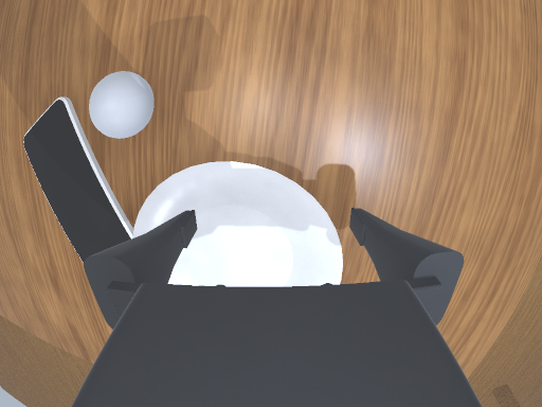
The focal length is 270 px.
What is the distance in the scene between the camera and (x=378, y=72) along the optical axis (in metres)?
0.151

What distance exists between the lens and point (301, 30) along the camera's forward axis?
0.146 metres

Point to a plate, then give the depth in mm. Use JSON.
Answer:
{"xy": [246, 228], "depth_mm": 187}

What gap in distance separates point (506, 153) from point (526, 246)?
108 mm

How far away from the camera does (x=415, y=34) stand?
0.458 ft

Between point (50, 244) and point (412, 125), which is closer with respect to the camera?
point (412, 125)

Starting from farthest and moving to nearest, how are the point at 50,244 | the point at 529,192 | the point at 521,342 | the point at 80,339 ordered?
1. the point at 521,342
2. the point at 80,339
3. the point at 50,244
4. the point at 529,192

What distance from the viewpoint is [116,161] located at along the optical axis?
0.180 meters

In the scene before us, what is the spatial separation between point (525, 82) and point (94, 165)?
350mm

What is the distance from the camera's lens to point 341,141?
168 mm

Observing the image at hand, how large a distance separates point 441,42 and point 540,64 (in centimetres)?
11.5

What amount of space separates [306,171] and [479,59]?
0.518ft

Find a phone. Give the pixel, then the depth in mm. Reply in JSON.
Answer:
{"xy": [75, 181], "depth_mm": 178}

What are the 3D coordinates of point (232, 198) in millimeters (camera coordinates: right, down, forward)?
(-25, -3, 177)

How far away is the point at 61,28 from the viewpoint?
14.4cm

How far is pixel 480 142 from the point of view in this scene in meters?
0.159

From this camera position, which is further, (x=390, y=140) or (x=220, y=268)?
(x=220, y=268)

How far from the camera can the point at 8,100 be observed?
0.537 ft

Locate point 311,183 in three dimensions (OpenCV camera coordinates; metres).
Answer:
(0.027, -0.013, 0.178)

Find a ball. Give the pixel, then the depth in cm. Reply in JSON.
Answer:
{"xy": [121, 104], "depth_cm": 12.8}
